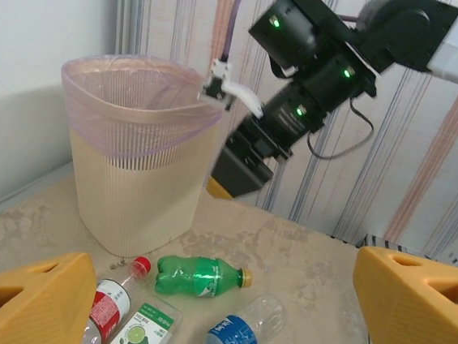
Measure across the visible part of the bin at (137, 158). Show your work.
Real size ≈ 38.2 cm
Edge pixels: (137, 55), (162, 245)
Size in pixels = √((162 − 137)² + (245 − 55)²) = 192 px
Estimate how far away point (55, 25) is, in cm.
70.0
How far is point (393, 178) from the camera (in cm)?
70.1
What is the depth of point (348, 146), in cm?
71.6
